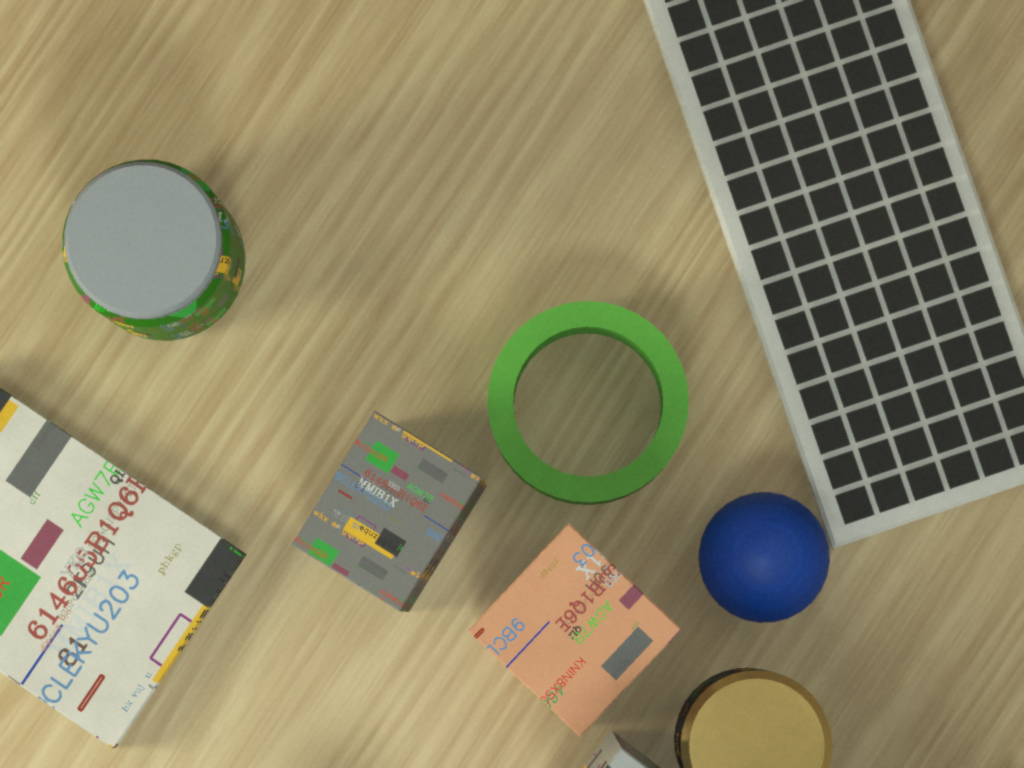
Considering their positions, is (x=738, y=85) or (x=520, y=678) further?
(x=738, y=85)

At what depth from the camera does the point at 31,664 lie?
1998 millimetres

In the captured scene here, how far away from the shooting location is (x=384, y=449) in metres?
1.888

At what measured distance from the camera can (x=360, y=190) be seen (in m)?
2.029

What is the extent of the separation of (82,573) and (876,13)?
0.501m

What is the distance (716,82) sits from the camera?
6.605ft

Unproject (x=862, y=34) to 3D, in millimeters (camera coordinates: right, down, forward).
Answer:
(181, -180, 2014)

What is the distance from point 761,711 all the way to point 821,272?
244mm

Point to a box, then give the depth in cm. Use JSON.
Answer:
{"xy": [574, 630], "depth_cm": 180.8}

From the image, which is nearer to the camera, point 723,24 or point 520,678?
point 520,678

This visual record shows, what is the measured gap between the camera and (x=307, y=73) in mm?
2033

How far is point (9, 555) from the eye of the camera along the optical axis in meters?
2.002

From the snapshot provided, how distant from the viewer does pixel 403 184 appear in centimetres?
202.9

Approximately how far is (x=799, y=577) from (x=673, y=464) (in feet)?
0.342

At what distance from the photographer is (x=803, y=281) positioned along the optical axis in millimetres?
2006

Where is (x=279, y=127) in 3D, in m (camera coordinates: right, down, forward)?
(-0.121, -0.134, 2.031)

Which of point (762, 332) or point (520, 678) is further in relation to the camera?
point (762, 332)

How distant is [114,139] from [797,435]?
1.269 feet
